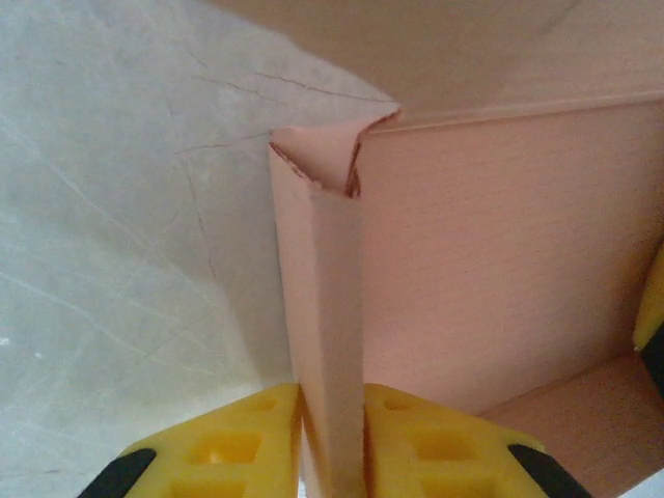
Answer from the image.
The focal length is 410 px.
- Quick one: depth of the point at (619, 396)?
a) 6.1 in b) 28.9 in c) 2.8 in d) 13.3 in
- a) 6.1 in
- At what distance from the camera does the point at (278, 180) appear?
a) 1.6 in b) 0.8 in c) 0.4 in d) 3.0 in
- d) 3.0 in
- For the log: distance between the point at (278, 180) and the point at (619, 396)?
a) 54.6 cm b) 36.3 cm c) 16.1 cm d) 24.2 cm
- c) 16.1 cm
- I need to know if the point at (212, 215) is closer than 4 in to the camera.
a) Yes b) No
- a) Yes
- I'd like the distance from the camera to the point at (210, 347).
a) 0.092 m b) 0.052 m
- a) 0.092 m
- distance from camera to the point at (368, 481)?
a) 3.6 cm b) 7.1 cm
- b) 7.1 cm
